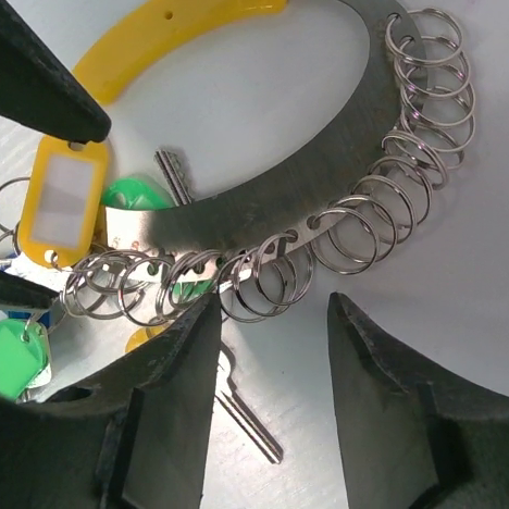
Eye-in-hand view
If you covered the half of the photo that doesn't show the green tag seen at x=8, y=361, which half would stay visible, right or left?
left
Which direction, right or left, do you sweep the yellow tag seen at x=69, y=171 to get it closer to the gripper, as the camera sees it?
right
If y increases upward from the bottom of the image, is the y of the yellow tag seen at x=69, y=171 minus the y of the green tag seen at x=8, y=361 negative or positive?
positive
